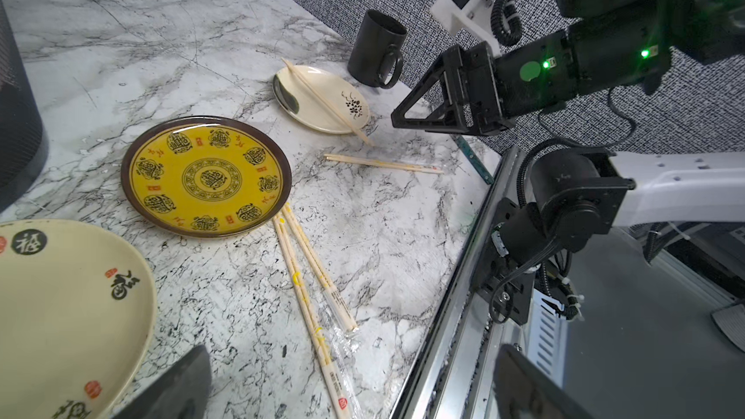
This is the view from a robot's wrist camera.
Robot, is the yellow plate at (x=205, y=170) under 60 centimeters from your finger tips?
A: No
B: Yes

B

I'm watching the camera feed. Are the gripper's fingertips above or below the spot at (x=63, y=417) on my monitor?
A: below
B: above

B

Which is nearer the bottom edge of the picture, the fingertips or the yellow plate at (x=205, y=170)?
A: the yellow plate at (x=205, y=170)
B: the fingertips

B

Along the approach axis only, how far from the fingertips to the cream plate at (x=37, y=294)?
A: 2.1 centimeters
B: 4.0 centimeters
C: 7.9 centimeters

C

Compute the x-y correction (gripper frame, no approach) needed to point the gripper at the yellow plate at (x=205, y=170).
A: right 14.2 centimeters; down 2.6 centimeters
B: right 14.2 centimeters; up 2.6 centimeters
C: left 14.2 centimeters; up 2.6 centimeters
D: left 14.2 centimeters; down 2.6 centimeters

D

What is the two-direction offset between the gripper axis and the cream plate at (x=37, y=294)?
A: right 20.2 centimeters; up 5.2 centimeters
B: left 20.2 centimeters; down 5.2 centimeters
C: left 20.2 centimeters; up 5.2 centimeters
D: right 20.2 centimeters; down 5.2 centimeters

B

